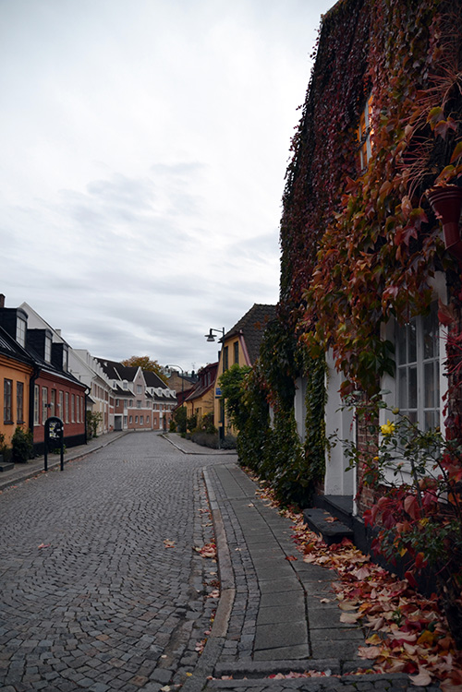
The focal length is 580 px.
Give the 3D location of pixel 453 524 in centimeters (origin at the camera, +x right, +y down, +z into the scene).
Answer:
(139, 112, 363)

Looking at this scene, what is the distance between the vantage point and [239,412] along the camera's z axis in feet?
58.9

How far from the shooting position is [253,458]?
49.2ft

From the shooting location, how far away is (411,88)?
489 cm

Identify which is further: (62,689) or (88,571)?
(88,571)

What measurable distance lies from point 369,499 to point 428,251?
284 centimetres

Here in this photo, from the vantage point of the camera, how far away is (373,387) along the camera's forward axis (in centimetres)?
562

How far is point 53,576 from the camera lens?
591 centimetres

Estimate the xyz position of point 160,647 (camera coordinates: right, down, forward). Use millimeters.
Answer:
(-513, 2188, 4195)

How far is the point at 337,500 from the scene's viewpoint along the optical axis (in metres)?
7.61

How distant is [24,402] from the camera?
2189cm

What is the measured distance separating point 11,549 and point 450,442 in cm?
557

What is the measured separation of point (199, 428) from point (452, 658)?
35884 millimetres

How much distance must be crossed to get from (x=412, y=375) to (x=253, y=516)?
447 centimetres

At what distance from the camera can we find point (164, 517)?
31.5ft

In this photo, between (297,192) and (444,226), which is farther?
(297,192)

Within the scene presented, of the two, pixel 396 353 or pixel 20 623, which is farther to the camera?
pixel 396 353

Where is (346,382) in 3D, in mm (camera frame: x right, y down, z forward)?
(1178, 371, 5879)

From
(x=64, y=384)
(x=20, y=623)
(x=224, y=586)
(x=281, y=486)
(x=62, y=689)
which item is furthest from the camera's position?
(x=64, y=384)

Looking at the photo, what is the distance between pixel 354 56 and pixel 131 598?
7099 mm

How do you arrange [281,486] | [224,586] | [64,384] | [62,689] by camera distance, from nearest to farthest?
[62,689]
[224,586]
[281,486]
[64,384]

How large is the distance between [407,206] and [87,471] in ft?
51.1

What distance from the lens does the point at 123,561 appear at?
21.4 feet
